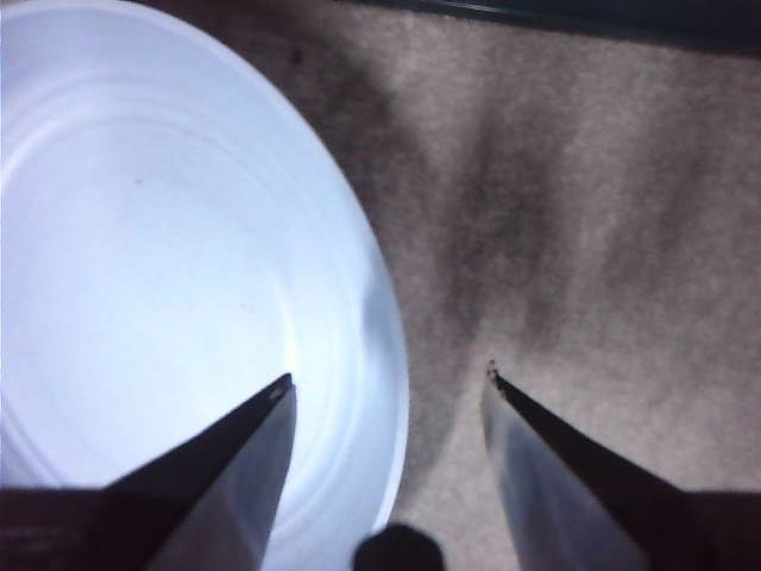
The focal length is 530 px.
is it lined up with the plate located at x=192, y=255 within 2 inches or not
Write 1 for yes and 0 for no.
0
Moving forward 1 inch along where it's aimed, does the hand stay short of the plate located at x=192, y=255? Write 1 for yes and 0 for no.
1
